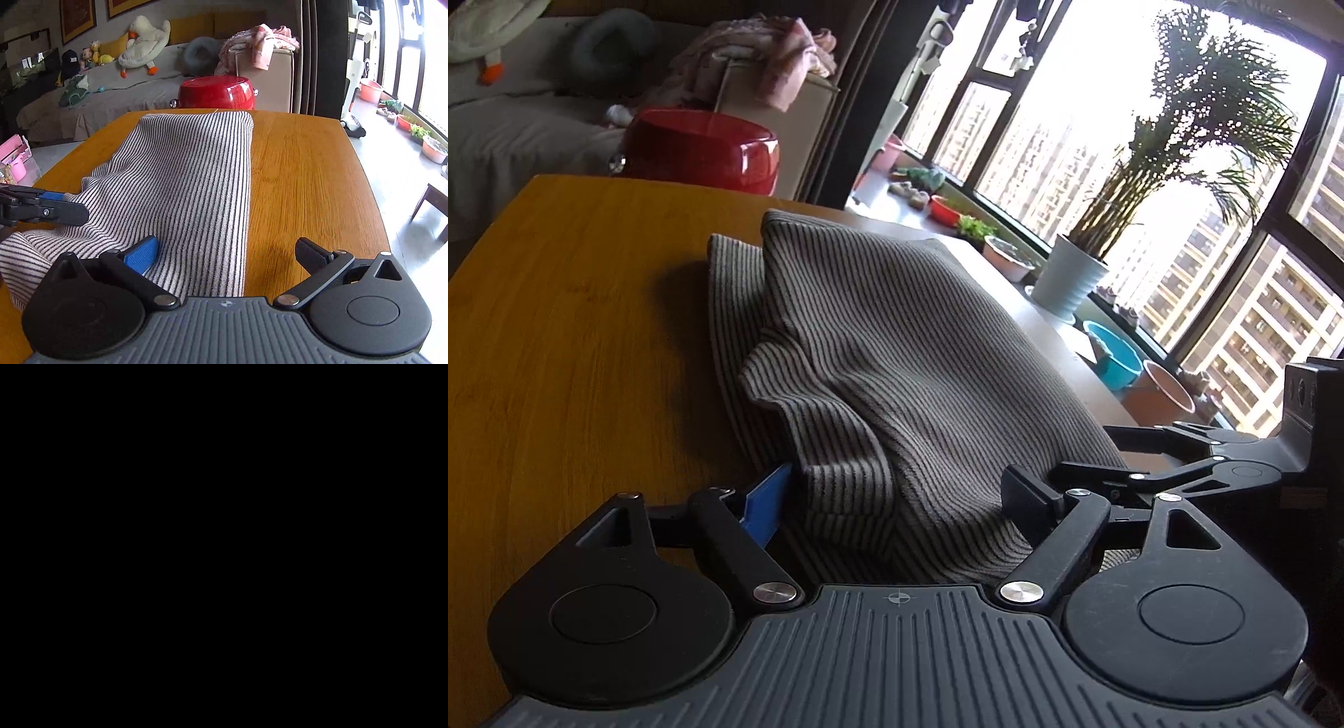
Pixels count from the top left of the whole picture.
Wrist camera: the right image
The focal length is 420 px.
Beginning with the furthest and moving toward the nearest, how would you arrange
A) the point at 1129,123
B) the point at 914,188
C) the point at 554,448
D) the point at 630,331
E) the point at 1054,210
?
the point at 914,188, the point at 1054,210, the point at 1129,123, the point at 630,331, the point at 554,448

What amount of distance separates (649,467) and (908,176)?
3.475 meters

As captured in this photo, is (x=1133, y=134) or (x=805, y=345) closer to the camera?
(x=805, y=345)

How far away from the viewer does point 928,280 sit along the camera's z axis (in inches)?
10.14

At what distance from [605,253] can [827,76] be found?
913 mm

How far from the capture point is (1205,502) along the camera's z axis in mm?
142

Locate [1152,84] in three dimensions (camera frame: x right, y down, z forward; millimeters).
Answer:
(1316, -1473, 1479)

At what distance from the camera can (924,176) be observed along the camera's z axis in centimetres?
314.4

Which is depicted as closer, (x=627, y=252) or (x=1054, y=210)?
(x=627, y=252)

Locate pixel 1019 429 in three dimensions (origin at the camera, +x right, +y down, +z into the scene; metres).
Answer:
(0.065, 0.032, 0.214)

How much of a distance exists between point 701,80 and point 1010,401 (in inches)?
34.14

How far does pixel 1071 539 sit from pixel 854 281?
0.639ft

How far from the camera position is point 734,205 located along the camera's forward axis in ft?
1.164

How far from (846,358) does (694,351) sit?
0.267 ft

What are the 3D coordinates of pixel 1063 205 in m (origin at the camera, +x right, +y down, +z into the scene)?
(1.060, -1.033, 2.363)

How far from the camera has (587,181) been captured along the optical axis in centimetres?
28.6

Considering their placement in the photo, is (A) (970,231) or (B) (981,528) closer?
(B) (981,528)

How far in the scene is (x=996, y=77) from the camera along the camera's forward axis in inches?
103.88

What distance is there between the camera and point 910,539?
140mm

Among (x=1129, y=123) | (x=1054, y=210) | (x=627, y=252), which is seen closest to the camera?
(x=627, y=252)

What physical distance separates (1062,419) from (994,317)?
7.9 cm

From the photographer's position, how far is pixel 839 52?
32.39 inches

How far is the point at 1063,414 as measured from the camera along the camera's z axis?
22.5cm
